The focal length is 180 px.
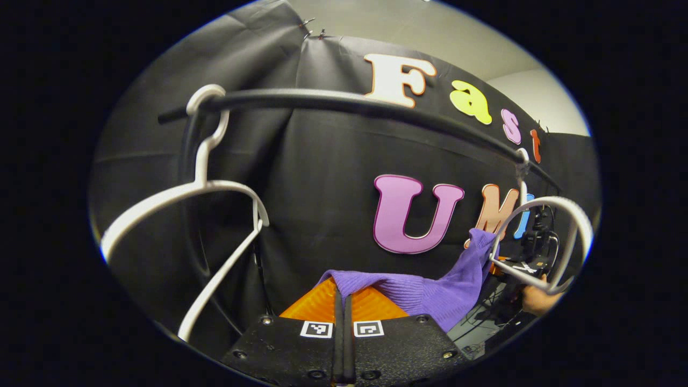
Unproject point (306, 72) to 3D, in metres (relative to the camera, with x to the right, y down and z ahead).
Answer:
(-0.126, -0.478, 0.427)

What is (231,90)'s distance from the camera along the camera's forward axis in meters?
0.21

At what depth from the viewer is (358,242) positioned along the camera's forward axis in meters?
0.51

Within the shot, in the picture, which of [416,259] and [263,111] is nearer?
[263,111]

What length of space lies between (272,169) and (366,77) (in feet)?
1.55

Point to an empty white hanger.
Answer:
(204, 214)

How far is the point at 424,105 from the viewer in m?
0.46

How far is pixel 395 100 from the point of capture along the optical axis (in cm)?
46.1

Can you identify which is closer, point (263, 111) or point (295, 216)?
point (263, 111)

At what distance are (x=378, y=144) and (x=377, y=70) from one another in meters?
0.34

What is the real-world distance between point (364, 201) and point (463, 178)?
0.36m

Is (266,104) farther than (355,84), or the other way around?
(355,84)

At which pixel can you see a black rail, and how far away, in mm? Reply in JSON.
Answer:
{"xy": [349, 104], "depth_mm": 100}

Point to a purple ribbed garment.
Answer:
[429, 292]

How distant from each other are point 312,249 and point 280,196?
0.20 meters

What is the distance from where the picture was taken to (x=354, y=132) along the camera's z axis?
1.555 feet

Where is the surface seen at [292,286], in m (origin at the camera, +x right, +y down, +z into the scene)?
(-0.180, 0.361, 0.511)

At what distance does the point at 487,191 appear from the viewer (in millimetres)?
457

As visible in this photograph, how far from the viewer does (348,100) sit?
0.10m

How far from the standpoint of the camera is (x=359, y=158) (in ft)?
1.58
